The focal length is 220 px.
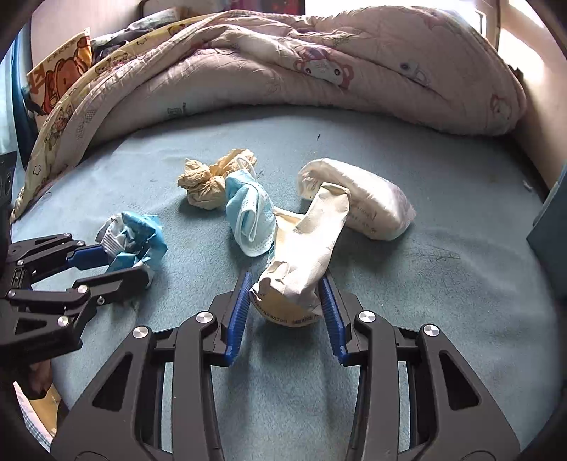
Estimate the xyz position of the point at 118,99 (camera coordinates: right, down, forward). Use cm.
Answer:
(-34.4, -26.0, 29.8)

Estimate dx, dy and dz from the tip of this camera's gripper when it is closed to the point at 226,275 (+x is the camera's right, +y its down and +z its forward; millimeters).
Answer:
(-41, -1, 18)

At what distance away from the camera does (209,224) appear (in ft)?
0.591

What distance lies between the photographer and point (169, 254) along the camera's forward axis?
0.161 meters

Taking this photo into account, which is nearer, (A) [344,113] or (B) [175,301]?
(B) [175,301]

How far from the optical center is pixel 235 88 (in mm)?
328

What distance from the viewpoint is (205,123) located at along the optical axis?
0.339 m

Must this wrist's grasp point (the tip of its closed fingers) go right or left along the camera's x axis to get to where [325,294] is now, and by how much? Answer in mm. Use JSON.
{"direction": "right", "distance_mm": 18}

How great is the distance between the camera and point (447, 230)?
0.526ft

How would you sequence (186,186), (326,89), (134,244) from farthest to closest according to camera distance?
(326,89), (186,186), (134,244)

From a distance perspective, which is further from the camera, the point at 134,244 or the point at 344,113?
the point at 344,113

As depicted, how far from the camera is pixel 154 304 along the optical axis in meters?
0.131

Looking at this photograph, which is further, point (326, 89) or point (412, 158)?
point (326, 89)

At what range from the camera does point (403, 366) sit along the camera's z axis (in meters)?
0.096

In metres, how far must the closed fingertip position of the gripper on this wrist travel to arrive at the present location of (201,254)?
0.073

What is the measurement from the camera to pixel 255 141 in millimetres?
277

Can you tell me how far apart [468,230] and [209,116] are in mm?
434

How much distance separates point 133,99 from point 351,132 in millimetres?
430

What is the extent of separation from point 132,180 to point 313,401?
311 mm

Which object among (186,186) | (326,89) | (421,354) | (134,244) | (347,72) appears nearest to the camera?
(421,354)

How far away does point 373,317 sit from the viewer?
0.247ft

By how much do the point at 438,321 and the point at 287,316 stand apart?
10.3 cm

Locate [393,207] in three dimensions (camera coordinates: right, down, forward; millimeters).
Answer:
(75, -12, 137)

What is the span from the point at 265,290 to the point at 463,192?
0.821 feet

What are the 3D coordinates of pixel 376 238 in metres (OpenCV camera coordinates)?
(0.068, 0.010, 0.152)

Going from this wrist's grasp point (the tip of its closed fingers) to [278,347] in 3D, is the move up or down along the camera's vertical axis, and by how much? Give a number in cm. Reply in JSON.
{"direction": "down", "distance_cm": 3.4}

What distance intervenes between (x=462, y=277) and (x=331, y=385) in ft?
0.424
